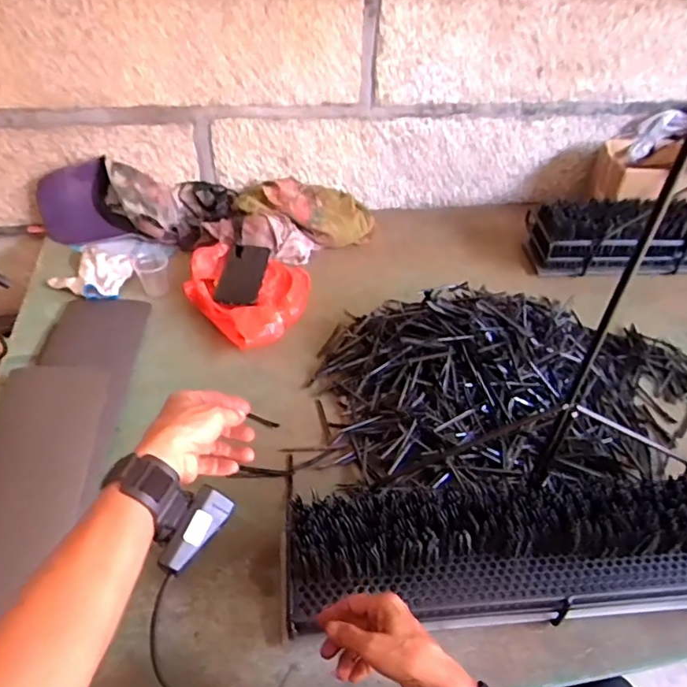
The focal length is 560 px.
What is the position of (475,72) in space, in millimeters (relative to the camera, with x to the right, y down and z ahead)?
(261, -522, 1149)

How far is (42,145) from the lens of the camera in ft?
3.831

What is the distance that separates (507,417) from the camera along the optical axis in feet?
2.638

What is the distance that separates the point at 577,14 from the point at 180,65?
735 millimetres

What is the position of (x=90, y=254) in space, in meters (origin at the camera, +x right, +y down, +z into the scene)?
(-0.472, -0.161, 1.100)

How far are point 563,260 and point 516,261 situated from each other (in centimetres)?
10.2

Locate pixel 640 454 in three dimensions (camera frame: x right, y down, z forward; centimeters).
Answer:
(43.9, 16.5, 78.5)

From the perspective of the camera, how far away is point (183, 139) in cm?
117.6

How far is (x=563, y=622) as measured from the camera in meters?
0.604

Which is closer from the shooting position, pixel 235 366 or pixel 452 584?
pixel 452 584

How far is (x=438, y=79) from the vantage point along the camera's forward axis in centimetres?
115.0

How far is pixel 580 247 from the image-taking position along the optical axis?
108.7 cm

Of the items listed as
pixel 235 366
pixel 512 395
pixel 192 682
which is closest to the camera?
pixel 192 682

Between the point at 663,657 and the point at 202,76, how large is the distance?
1173 millimetres

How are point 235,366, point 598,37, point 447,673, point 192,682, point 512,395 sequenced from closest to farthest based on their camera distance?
1. point 447,673
2. point 192,682
3. point 512,395
4. point 235,366
5. point 598,37

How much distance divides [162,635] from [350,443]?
1.135 ft

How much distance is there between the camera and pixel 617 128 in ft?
3.996

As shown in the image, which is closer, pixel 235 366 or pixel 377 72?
pixel 235 366

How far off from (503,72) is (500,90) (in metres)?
0.032

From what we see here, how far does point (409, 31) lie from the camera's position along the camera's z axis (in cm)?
109.6

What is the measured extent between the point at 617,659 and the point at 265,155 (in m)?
1.080

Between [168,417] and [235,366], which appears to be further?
[235,366]

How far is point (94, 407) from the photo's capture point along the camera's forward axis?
83.1 cm
